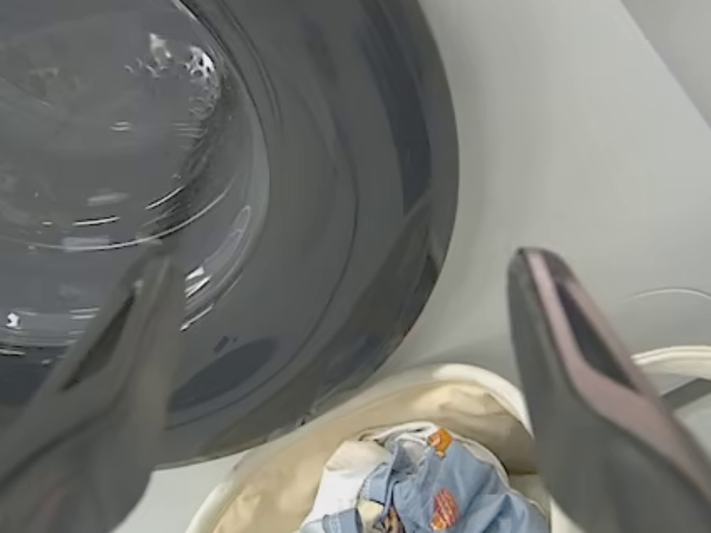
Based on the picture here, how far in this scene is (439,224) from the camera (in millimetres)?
427

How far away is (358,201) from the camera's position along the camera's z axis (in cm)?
42.8

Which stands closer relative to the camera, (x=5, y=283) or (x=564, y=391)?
(x=564, y=391)

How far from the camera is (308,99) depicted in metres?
0.393

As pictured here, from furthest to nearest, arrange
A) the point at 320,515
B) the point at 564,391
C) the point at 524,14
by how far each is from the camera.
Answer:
1. the point at 320,515
2. the point at 524,14
3. the point at 564,391

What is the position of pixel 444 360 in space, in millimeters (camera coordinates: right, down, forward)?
(57, 61, 566)

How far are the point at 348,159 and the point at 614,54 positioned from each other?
14.6 centimetres

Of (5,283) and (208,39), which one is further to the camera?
(5,283)

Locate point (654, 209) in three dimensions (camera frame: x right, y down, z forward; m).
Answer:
(0.174, -0.033, 0.486)

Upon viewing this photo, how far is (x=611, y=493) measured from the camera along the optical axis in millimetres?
80

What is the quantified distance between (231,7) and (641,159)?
0.243 m

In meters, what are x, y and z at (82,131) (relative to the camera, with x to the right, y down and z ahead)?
(-0.156, -0.076, 0.460)

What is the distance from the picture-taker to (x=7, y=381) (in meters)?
0.538

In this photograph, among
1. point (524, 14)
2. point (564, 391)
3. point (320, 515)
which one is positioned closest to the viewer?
point (564, 391)

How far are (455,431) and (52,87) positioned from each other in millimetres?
315

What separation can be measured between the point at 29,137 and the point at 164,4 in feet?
0.435

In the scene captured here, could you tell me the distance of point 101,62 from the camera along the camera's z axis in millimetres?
425

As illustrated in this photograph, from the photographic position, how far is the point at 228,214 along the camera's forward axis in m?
0.489

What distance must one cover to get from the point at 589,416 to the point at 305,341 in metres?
0.415

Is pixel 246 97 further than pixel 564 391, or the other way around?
pixel 246 97

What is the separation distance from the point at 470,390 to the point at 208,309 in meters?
0.165

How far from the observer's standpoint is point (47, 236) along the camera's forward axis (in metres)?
0.513

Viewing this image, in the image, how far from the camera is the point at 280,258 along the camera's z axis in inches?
18.54
